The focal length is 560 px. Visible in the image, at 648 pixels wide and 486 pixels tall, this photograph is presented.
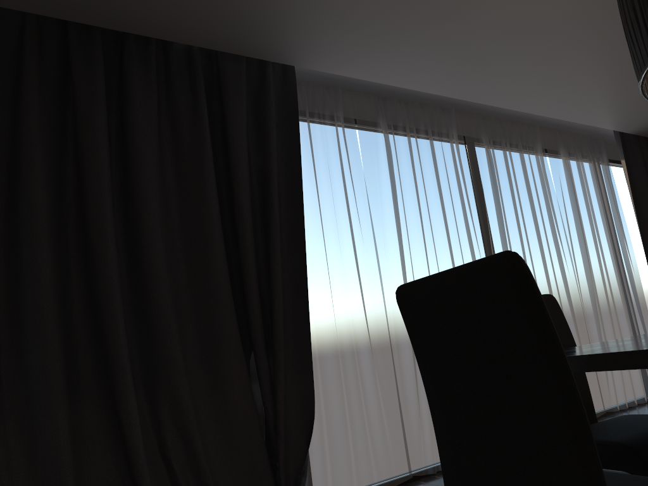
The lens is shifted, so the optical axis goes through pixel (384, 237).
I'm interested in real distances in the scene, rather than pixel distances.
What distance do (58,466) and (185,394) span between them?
583 mm

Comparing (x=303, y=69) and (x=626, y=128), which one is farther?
(x=626, y=128)

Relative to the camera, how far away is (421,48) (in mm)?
3217

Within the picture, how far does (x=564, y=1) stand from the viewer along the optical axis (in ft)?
9.72

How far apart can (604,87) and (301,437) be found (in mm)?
3241

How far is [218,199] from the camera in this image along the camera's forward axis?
3127 mm

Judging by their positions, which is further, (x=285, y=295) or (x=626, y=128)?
(x=626, y=128)

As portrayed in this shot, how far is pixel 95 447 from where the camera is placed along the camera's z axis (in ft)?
7.76

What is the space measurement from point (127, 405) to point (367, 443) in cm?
150

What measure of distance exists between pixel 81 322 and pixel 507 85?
9.75 feet

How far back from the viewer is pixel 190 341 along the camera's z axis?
2.80 metres

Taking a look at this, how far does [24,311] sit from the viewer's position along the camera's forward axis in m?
2.31

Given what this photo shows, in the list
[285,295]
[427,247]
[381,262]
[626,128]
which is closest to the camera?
[285,295]

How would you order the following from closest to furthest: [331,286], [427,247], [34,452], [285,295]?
[34,452], [285,295], [331,286], [427,247]

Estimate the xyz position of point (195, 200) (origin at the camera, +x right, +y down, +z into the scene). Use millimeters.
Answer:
(-997, -192, 2931)

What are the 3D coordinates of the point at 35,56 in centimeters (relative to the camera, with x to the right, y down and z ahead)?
(-164, -85, 260)

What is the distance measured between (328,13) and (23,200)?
164cm

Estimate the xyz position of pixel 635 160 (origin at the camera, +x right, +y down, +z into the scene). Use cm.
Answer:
(248, -76, 551)

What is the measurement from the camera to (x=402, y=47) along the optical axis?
3180 millimetres

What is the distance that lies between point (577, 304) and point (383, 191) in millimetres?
2196

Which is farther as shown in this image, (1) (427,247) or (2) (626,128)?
(2) (626,128)

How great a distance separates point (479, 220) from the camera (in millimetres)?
4473

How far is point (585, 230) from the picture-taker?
17.7ft
